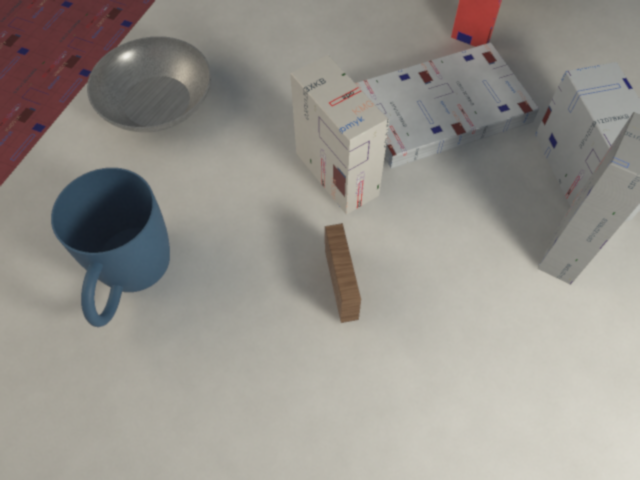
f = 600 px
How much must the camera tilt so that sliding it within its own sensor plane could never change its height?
about 29°

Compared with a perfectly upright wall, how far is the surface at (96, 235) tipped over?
about 9°

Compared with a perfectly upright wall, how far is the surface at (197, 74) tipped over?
about 45°

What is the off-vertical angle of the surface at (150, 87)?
about 90°

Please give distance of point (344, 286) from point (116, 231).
about 8.9 inches

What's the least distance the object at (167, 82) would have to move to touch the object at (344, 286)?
about 7.5 inches

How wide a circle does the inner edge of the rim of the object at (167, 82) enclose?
about 4.8 inches

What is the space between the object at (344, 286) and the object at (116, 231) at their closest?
about 5.3 inches

